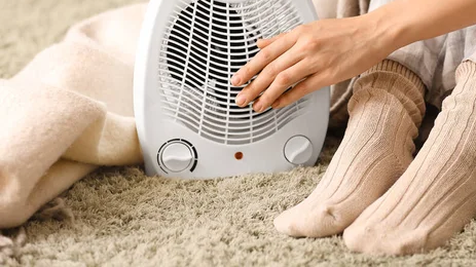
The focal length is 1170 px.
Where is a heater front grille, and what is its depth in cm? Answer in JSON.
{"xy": [216, 60], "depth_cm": 131.0}
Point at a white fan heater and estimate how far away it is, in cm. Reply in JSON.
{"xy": [206, 68], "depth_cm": 131.8}
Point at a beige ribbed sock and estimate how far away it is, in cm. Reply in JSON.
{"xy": [444, 170], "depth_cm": 120.4}
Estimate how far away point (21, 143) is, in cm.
121.1
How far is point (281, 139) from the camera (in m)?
1.326
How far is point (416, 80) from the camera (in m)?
1.351
